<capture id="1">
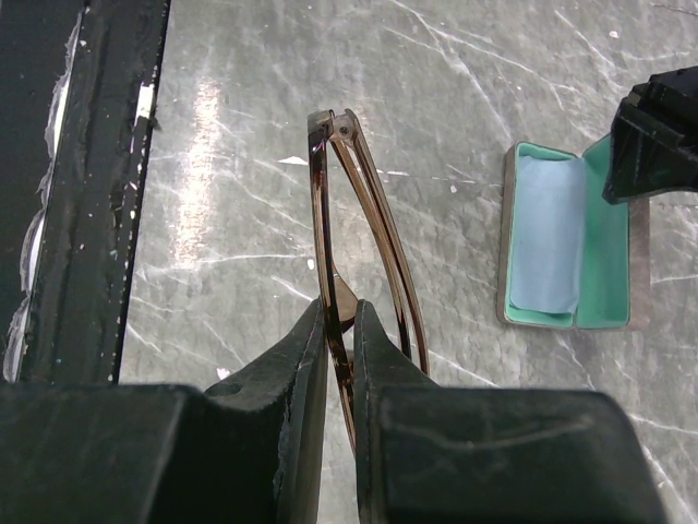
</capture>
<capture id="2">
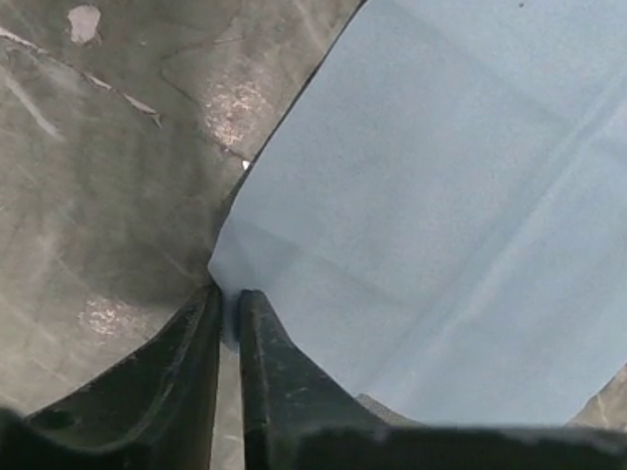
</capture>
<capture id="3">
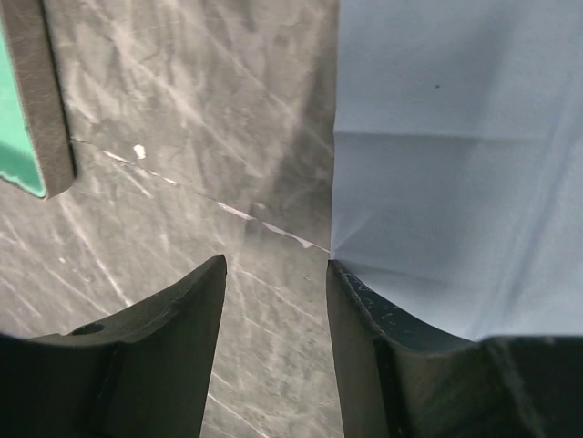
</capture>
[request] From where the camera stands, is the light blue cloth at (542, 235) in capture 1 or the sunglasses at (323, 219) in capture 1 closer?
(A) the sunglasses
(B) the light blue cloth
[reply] A
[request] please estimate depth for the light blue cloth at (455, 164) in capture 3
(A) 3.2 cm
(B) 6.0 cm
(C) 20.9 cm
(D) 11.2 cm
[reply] D
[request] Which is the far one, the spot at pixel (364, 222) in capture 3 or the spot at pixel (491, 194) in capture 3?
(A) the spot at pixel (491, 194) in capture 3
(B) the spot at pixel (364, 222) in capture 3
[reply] B
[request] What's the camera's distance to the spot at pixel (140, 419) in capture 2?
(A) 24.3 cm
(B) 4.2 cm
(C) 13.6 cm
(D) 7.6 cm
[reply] D
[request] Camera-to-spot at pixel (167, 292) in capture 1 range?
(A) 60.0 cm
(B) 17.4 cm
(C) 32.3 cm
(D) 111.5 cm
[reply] C
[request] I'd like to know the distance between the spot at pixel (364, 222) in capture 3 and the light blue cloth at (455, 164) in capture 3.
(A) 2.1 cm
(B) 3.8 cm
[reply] B
